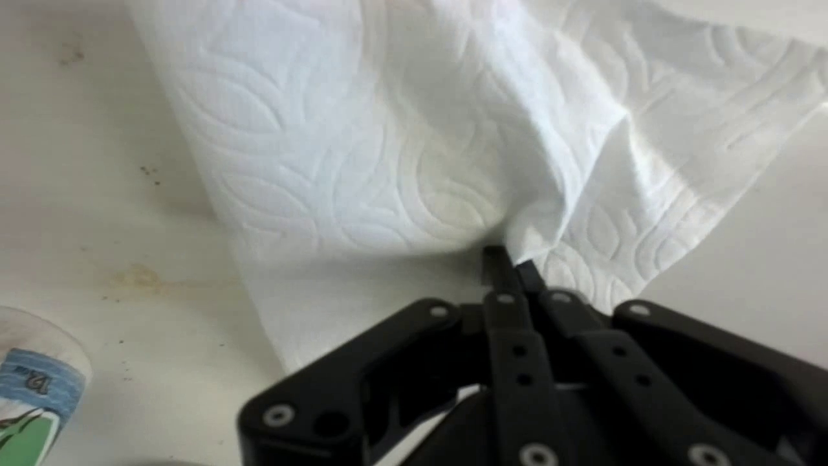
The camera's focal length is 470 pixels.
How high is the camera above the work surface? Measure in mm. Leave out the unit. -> 137
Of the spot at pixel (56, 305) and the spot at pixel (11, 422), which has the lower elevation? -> spot at pixel (56, 305)
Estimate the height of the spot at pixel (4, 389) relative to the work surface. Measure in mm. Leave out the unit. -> 33
